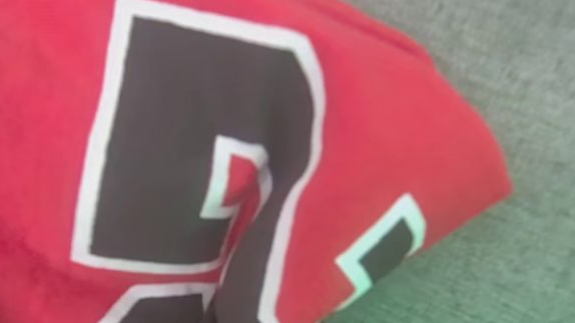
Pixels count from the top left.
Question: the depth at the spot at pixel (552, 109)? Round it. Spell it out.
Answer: Four inches.

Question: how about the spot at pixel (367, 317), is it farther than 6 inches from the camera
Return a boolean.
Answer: False

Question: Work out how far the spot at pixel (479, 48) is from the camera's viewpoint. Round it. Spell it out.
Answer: Four inches.

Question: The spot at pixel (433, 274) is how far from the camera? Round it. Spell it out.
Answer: Four inches.

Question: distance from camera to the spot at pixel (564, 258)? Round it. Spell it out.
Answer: Four inches.

